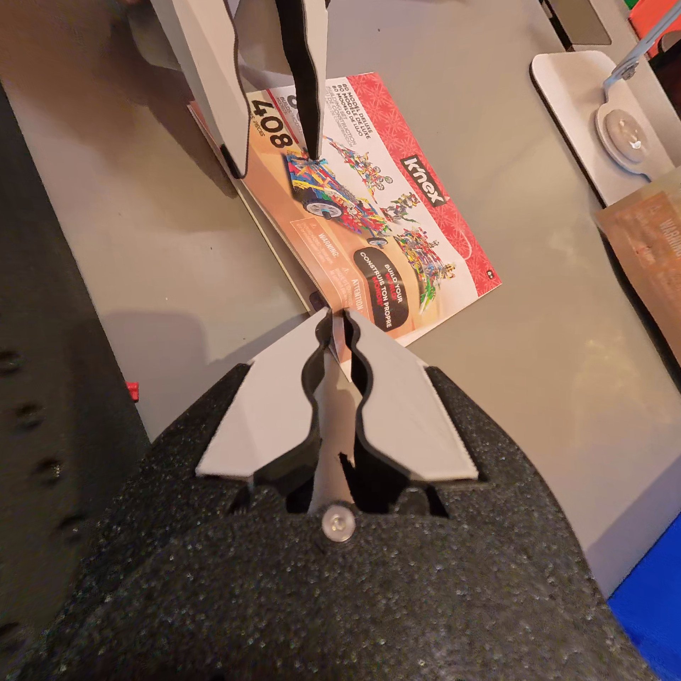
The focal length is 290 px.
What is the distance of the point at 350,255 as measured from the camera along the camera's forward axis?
0.163 meters

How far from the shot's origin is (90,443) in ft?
0.360

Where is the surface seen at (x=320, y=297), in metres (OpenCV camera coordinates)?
(-0.012, -0.025, 0.169)

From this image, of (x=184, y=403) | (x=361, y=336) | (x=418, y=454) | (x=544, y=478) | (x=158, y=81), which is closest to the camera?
(x=418, y=454)

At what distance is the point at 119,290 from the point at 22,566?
4.26 inches

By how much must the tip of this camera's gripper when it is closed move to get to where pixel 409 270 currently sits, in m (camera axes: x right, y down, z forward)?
(0.043, -0.030, 0.029)

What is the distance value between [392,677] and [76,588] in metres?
0.122

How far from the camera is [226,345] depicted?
0.485 ft

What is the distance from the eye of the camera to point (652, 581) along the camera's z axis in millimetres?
184

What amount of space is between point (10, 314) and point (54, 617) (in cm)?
10.7

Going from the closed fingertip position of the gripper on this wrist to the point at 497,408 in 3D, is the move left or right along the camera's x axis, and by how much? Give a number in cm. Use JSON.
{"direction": "right", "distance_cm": 10.6}

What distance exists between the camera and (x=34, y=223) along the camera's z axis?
123 mm

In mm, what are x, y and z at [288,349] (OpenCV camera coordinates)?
(-19, 3, 102)

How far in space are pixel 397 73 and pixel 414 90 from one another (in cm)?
1.9

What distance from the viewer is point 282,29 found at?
145 millimetres

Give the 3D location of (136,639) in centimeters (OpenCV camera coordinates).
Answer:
(-2.8, 4.1, 3.9)

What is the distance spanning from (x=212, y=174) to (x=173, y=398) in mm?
127

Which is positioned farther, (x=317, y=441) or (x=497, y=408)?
(x=497, y=408)

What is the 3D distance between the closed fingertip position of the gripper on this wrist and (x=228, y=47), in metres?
0.119

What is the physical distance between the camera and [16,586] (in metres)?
0.094

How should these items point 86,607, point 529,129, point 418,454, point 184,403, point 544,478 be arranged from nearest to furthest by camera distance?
point 86,607
point 418,454
point 184,403
point 544,478
point 529,129

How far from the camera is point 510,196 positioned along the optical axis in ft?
0.793

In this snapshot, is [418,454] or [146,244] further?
[146,244]

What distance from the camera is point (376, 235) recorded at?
0.182m

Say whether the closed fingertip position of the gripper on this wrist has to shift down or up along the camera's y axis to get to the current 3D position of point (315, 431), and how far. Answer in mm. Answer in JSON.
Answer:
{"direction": "down", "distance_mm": 38}

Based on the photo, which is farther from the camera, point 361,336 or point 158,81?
point 158,81

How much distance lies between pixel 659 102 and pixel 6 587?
0.704m
